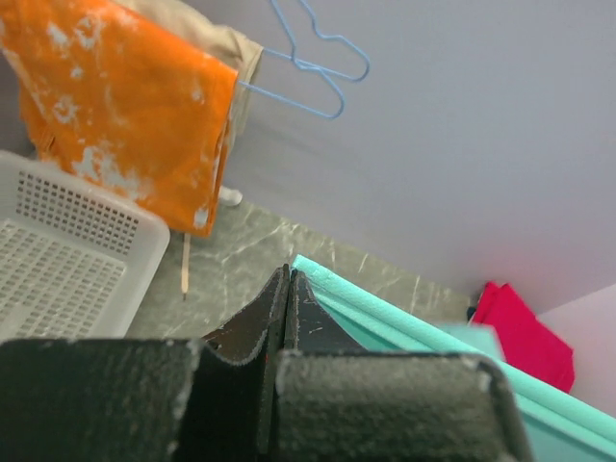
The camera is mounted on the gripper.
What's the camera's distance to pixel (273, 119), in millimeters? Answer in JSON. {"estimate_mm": 633}
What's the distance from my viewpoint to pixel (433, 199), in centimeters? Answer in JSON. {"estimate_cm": 72.2}
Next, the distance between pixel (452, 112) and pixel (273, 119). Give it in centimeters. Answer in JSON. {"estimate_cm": 28.7}
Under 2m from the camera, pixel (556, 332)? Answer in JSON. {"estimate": true}
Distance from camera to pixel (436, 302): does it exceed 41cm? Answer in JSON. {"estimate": true}
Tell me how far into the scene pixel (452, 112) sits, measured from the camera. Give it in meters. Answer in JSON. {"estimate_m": 0.584}
